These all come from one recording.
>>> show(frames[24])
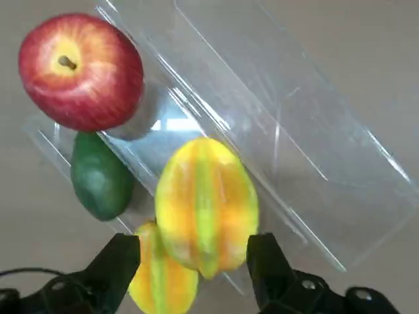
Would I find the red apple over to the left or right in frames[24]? left
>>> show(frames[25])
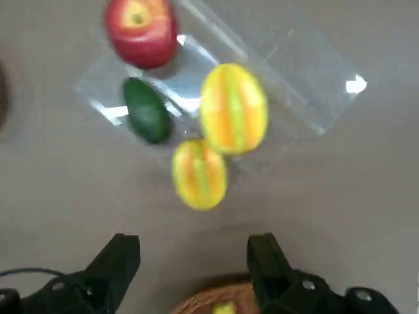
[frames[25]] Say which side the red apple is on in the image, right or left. left
